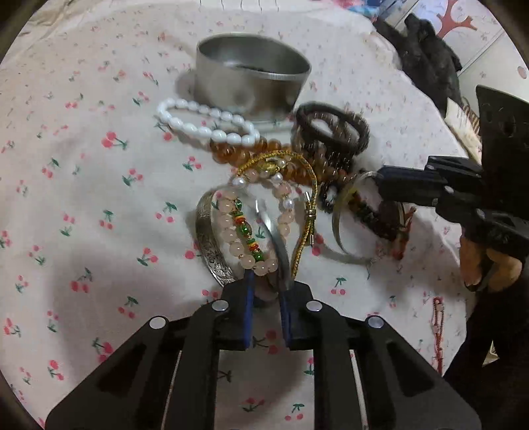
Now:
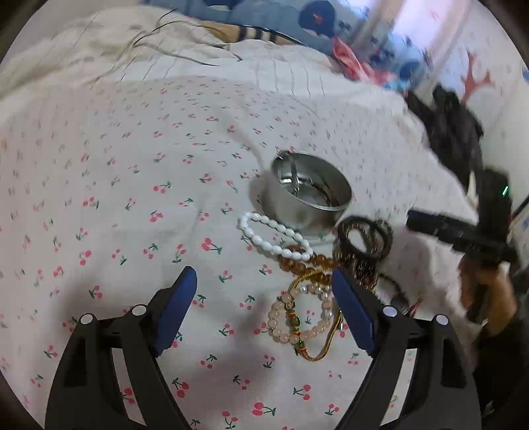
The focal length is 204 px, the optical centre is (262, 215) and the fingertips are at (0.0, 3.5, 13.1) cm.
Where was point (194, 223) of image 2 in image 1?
[94, 117]
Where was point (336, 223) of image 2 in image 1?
[293, 108]
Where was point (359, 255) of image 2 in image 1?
[328, 141]
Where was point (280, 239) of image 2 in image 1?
[212, 124]
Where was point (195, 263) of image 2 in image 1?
[95, 166]
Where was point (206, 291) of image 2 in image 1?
[110, 203]
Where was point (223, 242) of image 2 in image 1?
[130, 134]
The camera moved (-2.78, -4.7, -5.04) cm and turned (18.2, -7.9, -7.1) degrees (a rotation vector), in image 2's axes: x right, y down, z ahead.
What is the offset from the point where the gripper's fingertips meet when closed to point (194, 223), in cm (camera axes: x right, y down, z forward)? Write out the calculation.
In image 1: (94, 117)
Lens distortion: too large to triangulate
Depth ≈ 17.0 cm
Right of the camera ≈ -5.9 cm
Down from the camera ≈ 0.6 cm
Offset = (right, down, depth) - fingertips = (-5.9, 0.6, 17.0) - (0.0, 3.5, 13.1) = (-5.9, -2.9, 3.9) cm
Would closing now pinch that exact spot? no
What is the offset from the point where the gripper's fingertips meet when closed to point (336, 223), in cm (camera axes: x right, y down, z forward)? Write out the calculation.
In image 1: (293, 108)
Lens distortion: too large to triangulate
Depth ≈ 22.5 cm
Right of the camera ≈ 8.5 cm
Down from the camera ≈ 0.8 cm
Offset = (right, down, depth) - fingertips = (8.5, 0.8, 22.5) - (0.0, 3.5, 13.1) = (8.5, -2.7, 9.4) cm
Would closing now pinch that exact spot? no
